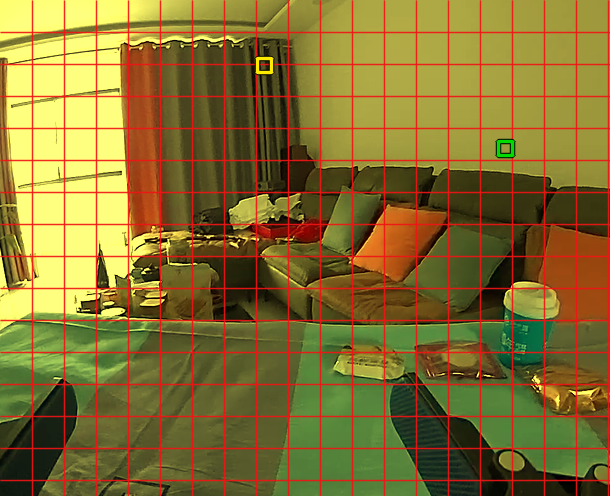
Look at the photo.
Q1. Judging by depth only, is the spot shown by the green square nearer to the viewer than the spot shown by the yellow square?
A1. yes

